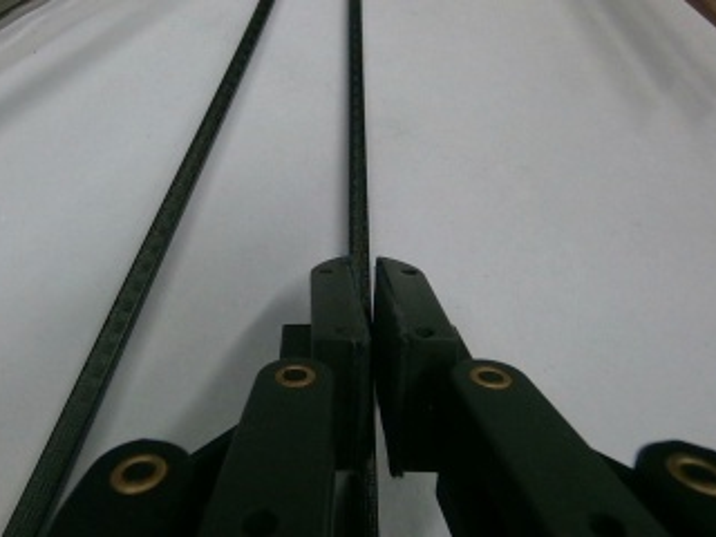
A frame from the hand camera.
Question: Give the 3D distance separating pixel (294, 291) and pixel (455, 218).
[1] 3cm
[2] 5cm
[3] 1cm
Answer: 2

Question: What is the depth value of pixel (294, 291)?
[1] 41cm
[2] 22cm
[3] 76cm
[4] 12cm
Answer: 4

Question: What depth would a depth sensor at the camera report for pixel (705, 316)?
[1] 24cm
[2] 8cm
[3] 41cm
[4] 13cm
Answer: 4

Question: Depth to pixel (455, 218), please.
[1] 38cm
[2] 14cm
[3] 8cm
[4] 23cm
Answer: 2

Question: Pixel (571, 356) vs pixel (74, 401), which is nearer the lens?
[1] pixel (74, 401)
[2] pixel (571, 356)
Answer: 1

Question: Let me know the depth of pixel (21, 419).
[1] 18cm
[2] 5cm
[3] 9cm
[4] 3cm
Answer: 3

